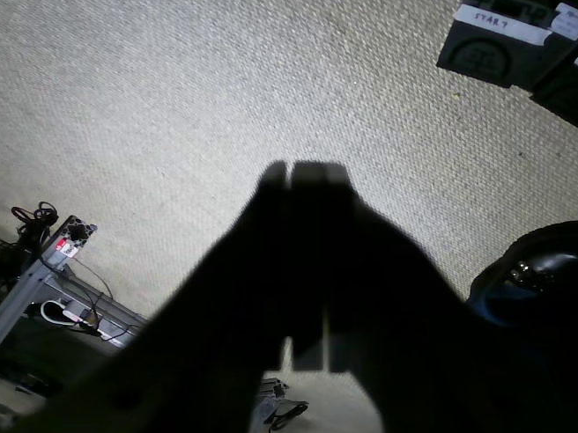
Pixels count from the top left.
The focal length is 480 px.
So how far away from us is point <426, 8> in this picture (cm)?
55.2 centimeters
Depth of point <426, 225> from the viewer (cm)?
81.9 centimeters
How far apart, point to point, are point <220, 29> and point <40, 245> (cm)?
100.7 centimeters
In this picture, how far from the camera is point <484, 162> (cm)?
68.0 centimeters
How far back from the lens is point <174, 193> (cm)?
99.9 centimeters
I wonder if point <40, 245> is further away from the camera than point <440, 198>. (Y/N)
Y
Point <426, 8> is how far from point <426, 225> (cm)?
37.8 centimeters
